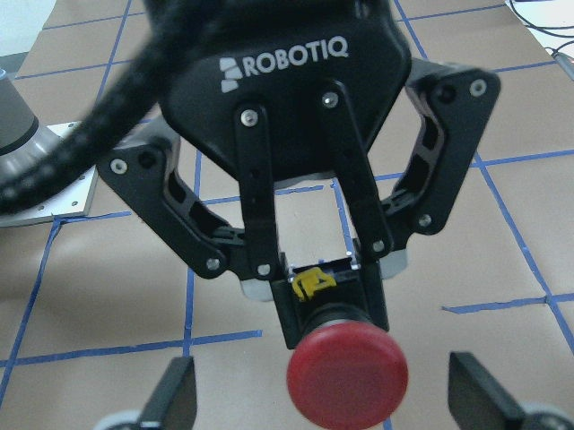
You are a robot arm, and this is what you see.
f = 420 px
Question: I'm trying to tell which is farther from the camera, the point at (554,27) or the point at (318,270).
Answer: The point at (554,27).

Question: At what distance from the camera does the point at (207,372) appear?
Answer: 51.4 centimetres.

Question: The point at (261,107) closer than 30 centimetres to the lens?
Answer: Yes.

